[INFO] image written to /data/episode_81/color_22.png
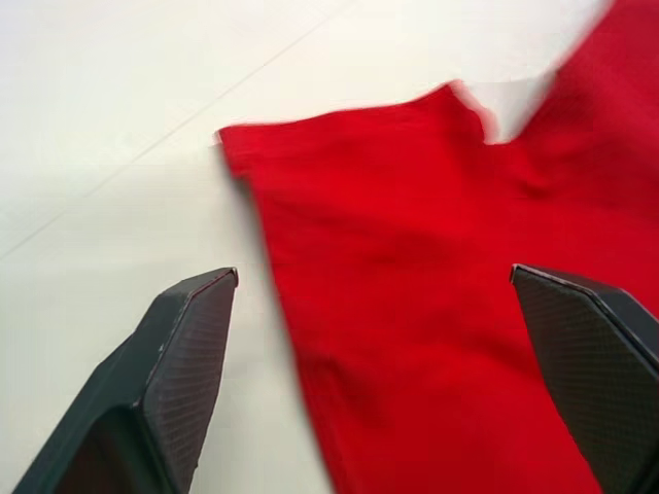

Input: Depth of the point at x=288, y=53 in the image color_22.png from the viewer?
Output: 21.5 cm.
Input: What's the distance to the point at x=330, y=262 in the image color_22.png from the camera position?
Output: 14.3 cm.
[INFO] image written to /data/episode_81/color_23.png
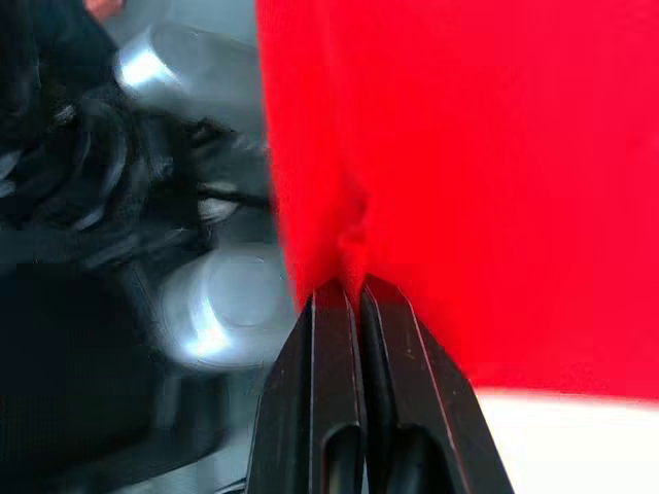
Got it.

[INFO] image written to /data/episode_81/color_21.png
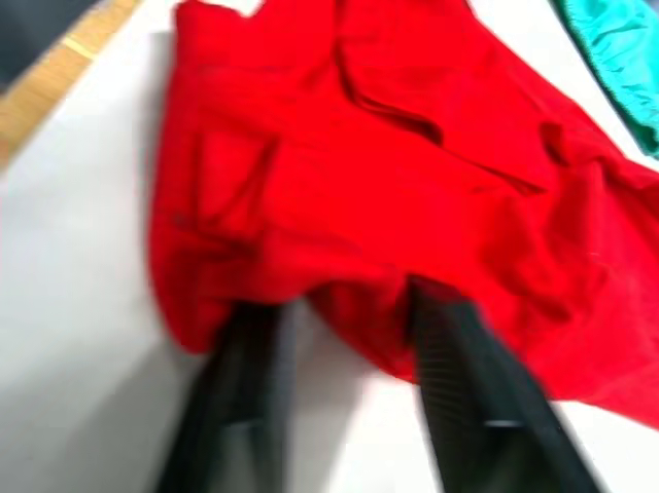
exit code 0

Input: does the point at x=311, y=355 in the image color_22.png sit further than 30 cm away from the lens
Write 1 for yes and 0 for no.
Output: 0
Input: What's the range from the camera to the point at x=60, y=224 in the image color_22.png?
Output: 15.1 cm.
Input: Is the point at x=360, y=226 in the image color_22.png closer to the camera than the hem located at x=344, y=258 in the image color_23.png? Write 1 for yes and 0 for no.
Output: 0
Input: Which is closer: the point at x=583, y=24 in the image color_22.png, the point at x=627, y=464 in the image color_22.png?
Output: The point at x=627, y=464 in the image color_22.png.
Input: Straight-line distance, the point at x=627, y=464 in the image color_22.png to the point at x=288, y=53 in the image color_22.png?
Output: 21.6 cm.
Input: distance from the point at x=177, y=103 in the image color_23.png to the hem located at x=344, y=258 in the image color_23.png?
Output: 31.7 cm.
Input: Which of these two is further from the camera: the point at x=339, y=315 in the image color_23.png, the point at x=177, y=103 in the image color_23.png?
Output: The point at x=177, y=103 in the image color_23.png.
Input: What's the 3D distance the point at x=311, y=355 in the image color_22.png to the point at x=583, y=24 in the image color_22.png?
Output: 25.3 cm.
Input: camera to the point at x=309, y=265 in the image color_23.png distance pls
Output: 9.0 cm.
